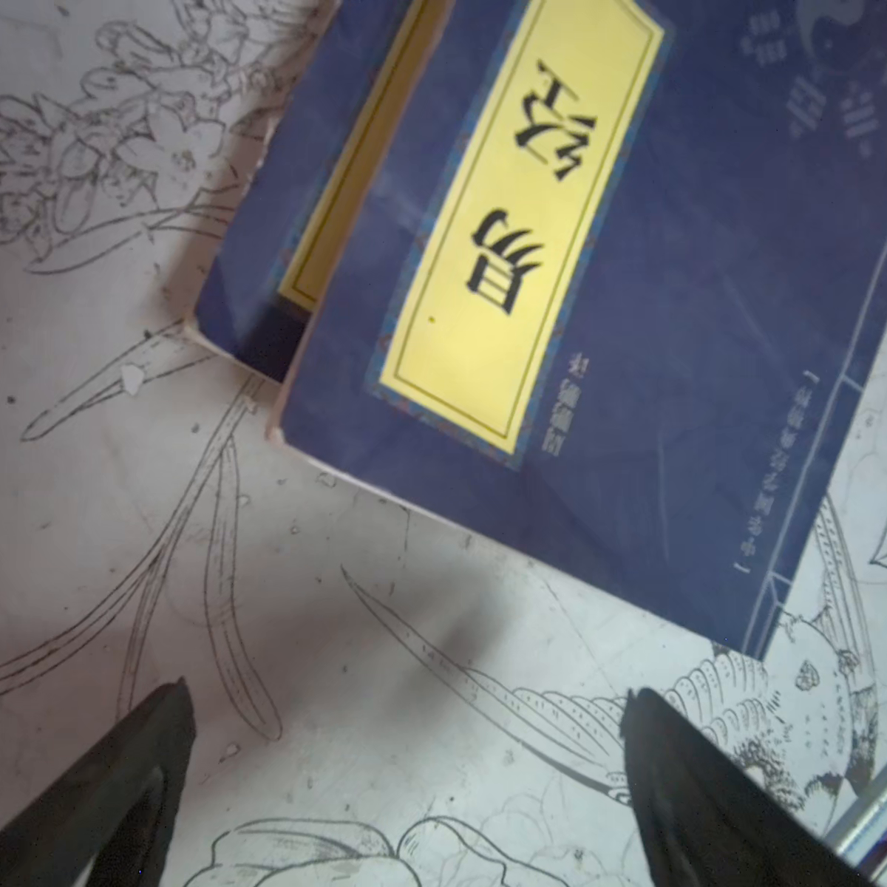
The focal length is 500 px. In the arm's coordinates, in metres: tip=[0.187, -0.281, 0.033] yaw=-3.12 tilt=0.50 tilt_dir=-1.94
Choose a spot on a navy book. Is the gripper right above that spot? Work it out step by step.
Navy book: at (592, 340)
Where the gripper would land: (378, 657)
Gap right in the image ≈ 0.040 m
Gap up in the image ≈ 0.068 m
Image right, in the arm's axes = (cos(yaw), sin(yaw)) = (cos(-3.12), sin(-3.12)) = (-1.000, -0.022)
Image up, in the arm's axes = (-sin(yaw), cos(yaw)) = (0.022, -1.000)
Move = gap right × image right + gap up × image up = 0.040 × (-1.000, -0.022) + 0.068 × (0.022, -1.000) = (-0.039, -0.069) m
Target = tip + move = (0.187, -0.281) + (-0.039, -0.069) = (0.148, -0.350) m
Distance to move = √((-0.039)² + (-0.069)²) = 0.079 m
Lined up (within 0.02 m)? 0.079 ≥ 0.02, so no
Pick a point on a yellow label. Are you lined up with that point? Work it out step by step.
Yellow label: at (494, 275)
Where the gripper would land: (378, 657)
Gap right in the image ≈ 0.018 m
Gap up in the image ≈ 0.079 m
Image right, in the arm's axes = (cos(yaw), sin(yaw)) = (cos(-3.12), sin(-3.12)) = (-1.000, -0.022)
Image up, in the arm's axes = (-sin(yaw), cos(yaw)) = (0.022, -1.000)
Move = gap right × image right + gap up × image up = 0.018 × (-1.000, -0.022) + 0.079 × (0.022, -1.000) = (-0.016, -0.079) m
Target = tip + move = (0.187, -0.281) + (-0.016, -0.079) = (0.171, -0.360) m
Distance to move = √((-0.016)² + (-0.079)²) = 0.081 m
Lined up (within 0.02 m)? 0.081 ≥ 0.02, so no
